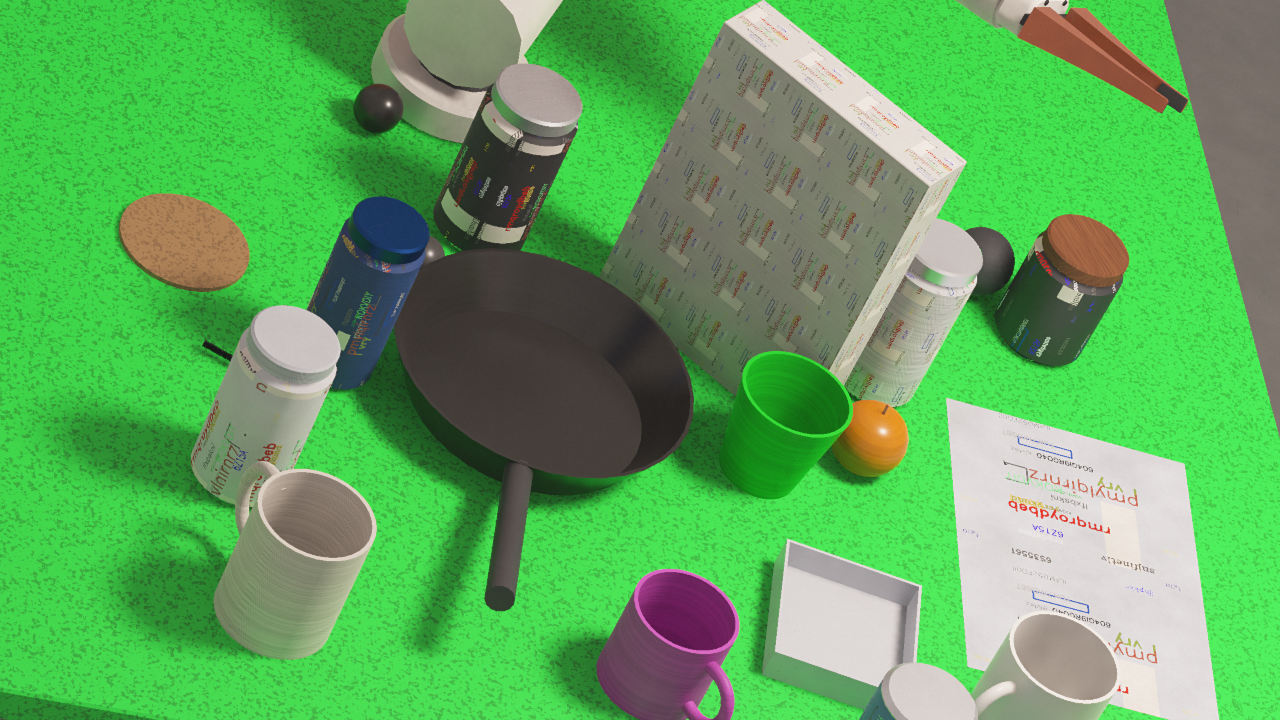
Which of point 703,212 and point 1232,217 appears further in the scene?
point 1232,217

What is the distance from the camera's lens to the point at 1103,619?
3.51m

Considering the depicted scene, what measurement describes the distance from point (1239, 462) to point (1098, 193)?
315 mm

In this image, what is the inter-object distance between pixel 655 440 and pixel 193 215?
0.39 metres

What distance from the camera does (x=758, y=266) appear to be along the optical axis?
11.400 feet

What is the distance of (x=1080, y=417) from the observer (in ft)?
12.06

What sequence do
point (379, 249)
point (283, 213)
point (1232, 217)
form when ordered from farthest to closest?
point (1232, 217) → point (283, 213) → point (379, 249)

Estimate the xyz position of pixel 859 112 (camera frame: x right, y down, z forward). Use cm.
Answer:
(16.3, -18.4, 338.3)

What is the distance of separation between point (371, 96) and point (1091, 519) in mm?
659

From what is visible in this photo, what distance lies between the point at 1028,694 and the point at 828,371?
12.92 inches

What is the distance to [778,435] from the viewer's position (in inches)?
134.12

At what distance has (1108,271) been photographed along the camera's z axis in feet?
11.97

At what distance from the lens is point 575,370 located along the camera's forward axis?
137.26 inches

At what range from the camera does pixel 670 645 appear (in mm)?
3198

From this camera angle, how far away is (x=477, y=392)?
3428 millimetres

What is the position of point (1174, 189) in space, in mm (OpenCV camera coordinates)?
(465, -148, 3952)

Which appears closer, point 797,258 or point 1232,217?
point 797,258
